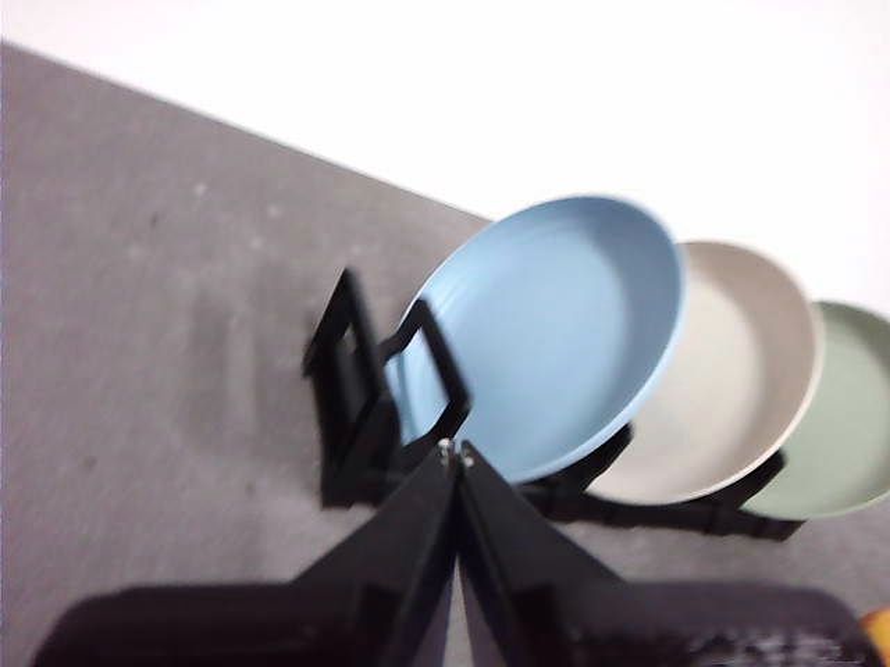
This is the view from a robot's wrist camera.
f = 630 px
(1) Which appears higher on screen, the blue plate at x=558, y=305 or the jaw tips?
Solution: the blue plate at x=558, y=305
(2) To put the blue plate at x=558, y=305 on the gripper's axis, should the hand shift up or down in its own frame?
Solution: down
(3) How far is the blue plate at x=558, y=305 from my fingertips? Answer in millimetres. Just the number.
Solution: 285
